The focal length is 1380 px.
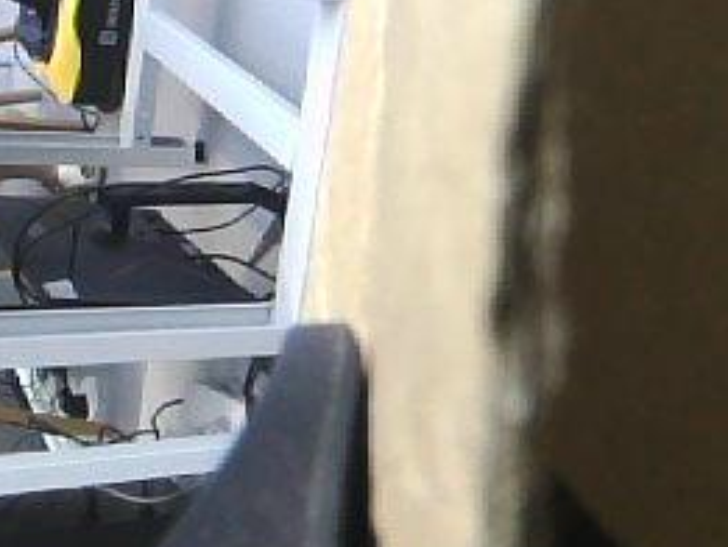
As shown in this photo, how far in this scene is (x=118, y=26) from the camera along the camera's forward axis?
324.7cm

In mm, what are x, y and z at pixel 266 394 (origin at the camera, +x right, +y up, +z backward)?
(-7, -9, -104)

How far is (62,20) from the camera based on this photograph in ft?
10.741

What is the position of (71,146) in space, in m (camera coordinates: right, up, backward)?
(-0.666, 0.288, -3.133)

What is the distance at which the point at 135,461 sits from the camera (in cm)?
214.9

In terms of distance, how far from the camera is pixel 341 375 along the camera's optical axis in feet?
0.349

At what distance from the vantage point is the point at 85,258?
234.5 cm

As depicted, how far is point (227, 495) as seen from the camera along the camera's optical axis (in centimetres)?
9.1

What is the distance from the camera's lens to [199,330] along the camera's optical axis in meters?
2.019

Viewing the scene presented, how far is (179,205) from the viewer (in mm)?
2553

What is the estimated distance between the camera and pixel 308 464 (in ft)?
0.309
